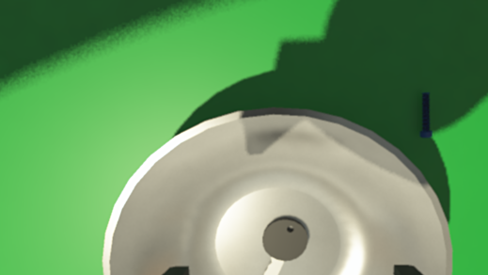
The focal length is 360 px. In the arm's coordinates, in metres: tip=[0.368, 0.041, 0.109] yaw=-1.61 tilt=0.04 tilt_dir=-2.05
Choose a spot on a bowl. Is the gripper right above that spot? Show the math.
Bowl: pixel (257, 185)
Where the gripper would land: (285, 191)
Offset right in the image ≈ -0.015 m
Offset up in the image ≈ 0.004 m
Image right, in the arm's axes = (cos(yaw), sin(yaw)) = (cos(-1.61), sin(-1.61)) = (-0.039, -0.999)
Image up, in the arm's axes = (-sin(yaw), cos(yaw)) = (0.999, -0.039)
Move = offset right × image right + offset up × image up = -0.015 × (-0.039, -0.999) + 0.004 × (0.999, -0.039) = (0.005, 0.015) m
Target = tip + move = (0.368, 0.041) + (0.005, 0.015) = (0.373, 0.056) m
Length of the move = √(0.005² + 0.015²) = 0.016 m
Lined up (within 0.02 m)? 0.016 < 0.02, so yes
